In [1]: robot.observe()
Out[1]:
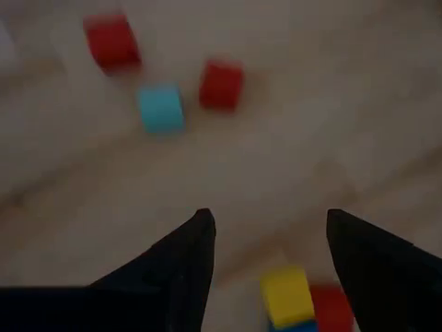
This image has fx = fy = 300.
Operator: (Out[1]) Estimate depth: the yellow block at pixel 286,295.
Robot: 201 mm
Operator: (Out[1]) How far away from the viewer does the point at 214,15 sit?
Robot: 258 mm
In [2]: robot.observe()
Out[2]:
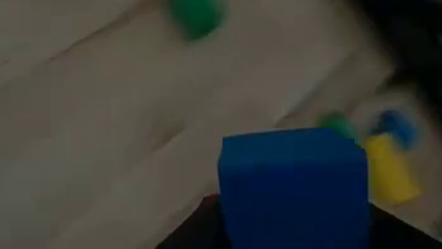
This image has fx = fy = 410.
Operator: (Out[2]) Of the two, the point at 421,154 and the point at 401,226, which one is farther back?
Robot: The point at 421,154
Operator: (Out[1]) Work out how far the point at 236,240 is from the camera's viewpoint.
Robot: 235 mm
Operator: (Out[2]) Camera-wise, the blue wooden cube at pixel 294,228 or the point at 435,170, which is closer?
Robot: The blue wooden cube at pixel 294,228
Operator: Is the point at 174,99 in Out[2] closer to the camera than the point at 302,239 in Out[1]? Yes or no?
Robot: No
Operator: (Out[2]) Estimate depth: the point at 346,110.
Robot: 380 mm
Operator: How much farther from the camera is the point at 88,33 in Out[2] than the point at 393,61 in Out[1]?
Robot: 42 mm
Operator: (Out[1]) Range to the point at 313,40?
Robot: 260 mm
